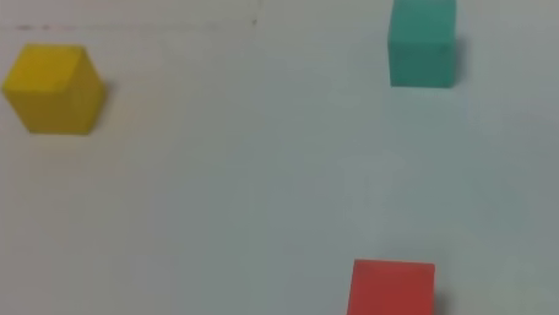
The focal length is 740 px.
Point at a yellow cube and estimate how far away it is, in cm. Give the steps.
Location: (50, 88)
Endpoints: (1, 89), (106, 89)
Span in pixels = 106 - 1 = 105 px
Physical span ~ 6.3 cm
Depth = focal length * physical span / span in pixels = 740 * 6.3 / 105 = 44.4 cm
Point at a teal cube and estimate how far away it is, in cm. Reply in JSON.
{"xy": [423, 42], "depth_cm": 45.8}
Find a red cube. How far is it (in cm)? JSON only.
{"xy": [391, 311], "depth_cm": 35.4}
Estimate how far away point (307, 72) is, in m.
0.508
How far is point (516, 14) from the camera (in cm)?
53.1
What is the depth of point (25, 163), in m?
0.472
